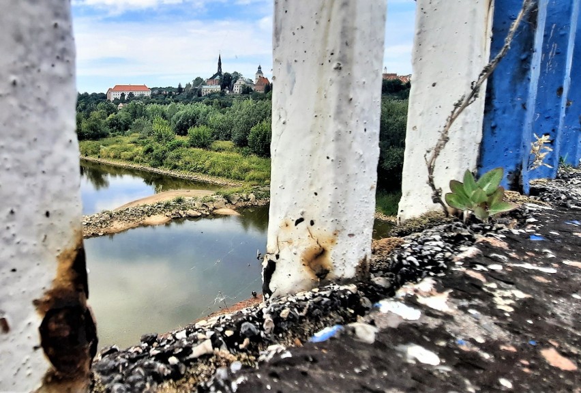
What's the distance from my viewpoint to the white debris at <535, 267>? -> 289 millimetres
